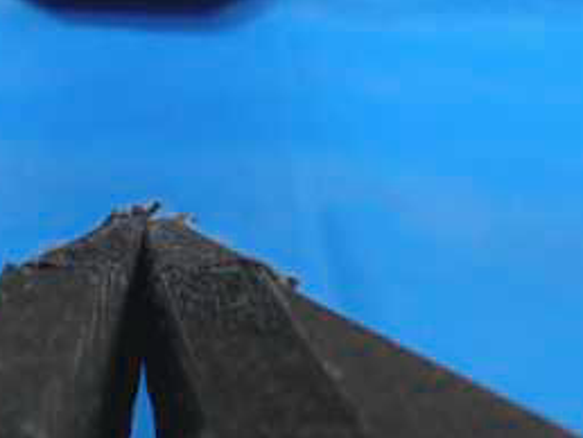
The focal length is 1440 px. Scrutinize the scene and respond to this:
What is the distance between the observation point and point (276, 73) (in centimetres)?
71.0

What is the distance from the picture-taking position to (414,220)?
0.620m

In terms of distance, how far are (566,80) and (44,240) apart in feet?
0.933

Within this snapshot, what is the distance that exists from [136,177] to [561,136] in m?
0.200

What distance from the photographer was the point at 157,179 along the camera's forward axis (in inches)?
24.77

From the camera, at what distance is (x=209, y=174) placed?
63.6 cm

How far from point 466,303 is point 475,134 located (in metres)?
0.532

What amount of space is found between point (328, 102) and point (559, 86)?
11.5cm

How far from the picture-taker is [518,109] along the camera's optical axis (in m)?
0.699

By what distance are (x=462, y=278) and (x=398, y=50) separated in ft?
1.943

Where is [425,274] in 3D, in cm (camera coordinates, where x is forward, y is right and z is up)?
(58.8, 5.3, -2.2)

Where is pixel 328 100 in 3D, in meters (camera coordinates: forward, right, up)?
(0.693, 0.018, 0.057)

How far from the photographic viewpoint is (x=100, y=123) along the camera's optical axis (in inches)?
26.08

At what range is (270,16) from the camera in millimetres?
758

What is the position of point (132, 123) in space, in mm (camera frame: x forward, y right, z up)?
(665, -74, 45)

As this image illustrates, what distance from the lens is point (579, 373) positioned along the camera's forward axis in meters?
0.124

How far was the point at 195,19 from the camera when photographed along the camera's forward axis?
29.55 inches
